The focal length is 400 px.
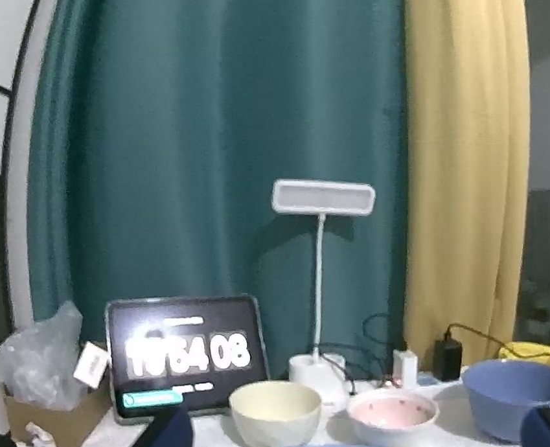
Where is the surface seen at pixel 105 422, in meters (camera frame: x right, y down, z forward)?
(-0.273, 0.281, 0.515)

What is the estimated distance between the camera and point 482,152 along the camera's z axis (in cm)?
59.8

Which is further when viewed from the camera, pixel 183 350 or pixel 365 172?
pixel 365 172

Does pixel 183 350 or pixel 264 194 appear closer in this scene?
pixel 183 350

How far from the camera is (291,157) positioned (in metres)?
0.657

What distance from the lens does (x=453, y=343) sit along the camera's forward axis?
597 millimetres

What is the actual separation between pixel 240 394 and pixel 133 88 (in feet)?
1.722

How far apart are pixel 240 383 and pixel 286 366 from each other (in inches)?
4.20

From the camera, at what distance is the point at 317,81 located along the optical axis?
648 millimetres

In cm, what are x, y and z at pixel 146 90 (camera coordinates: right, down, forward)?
(-22.9, -23.5, 64.4)

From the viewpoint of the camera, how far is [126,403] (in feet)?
1.679

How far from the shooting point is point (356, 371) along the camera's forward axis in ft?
2.186

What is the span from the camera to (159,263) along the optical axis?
0.666m

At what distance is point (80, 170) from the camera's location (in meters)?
0.640

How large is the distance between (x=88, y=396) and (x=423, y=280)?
1.832 feet

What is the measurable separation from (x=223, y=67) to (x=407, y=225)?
428 mm

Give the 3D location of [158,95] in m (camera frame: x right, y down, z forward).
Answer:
(-0.207, -0.225, 0.649)

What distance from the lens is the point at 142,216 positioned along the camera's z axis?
2.155ft

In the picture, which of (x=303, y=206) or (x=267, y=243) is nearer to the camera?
(x=303, y=206)

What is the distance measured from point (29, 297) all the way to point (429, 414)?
2.120 feet

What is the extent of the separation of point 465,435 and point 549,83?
1106 mm
